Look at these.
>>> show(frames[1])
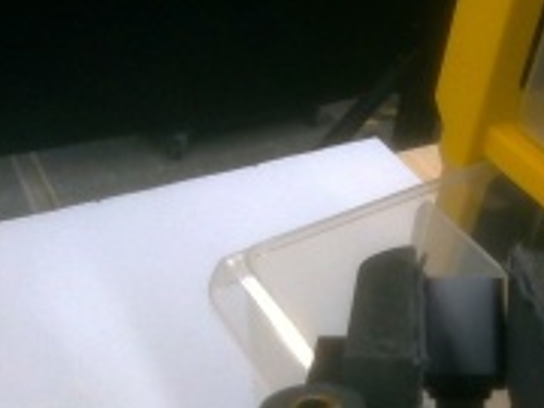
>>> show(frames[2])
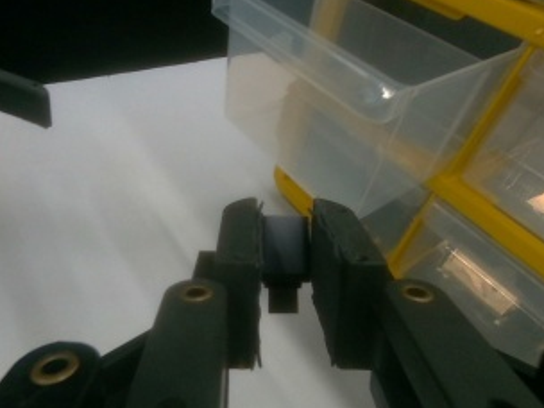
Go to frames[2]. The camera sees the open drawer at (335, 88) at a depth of 15.4 cm.
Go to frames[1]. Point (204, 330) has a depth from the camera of 42.0 cm.
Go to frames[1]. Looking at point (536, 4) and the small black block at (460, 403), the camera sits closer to the small black block at (460, 403).
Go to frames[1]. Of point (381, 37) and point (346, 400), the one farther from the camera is point (381, 37).
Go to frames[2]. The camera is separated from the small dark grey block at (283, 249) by 9.2 cm.
